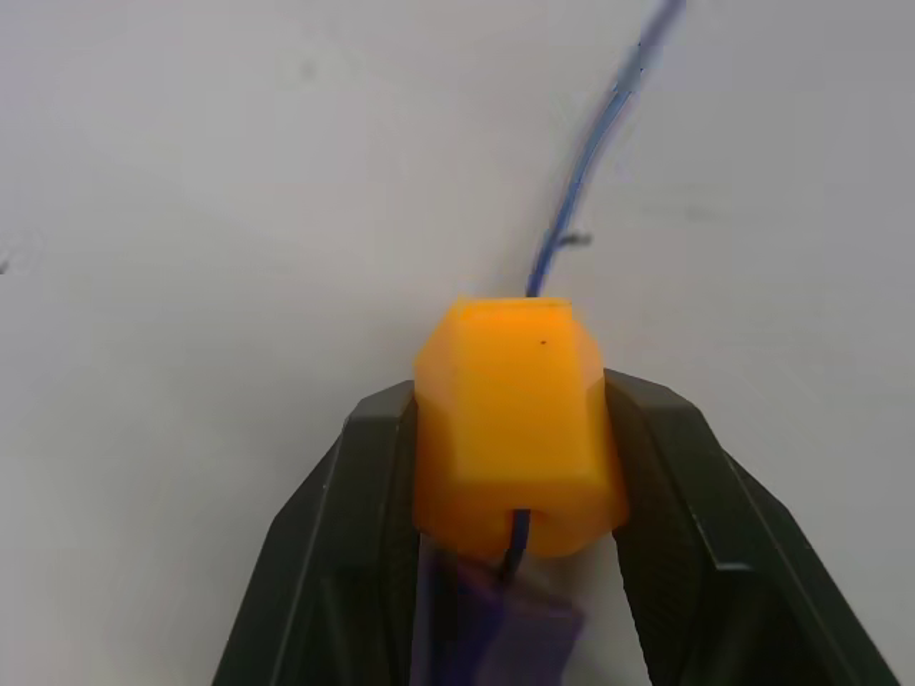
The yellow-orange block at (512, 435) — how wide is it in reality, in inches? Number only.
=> 1.1
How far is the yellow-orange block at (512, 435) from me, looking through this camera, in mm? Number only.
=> 78
